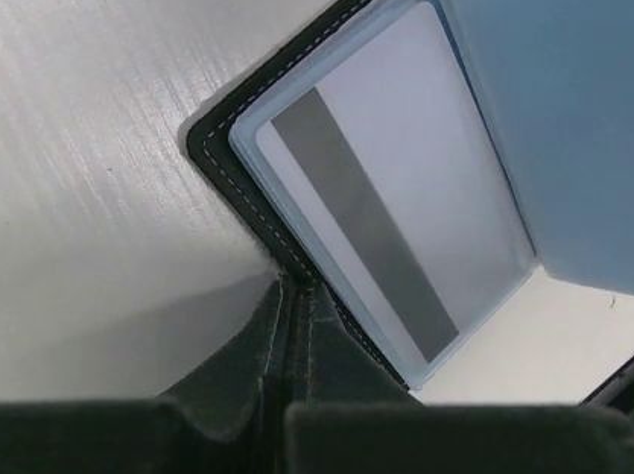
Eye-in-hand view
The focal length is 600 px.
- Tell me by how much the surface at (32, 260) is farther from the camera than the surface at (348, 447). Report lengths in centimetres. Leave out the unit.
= 8.7
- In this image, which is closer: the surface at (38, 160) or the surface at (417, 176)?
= surface at (38, 160)
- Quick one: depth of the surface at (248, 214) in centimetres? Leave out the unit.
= 13.7
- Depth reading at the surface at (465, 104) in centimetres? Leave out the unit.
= 15.2
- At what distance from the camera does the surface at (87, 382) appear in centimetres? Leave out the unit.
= 13.2
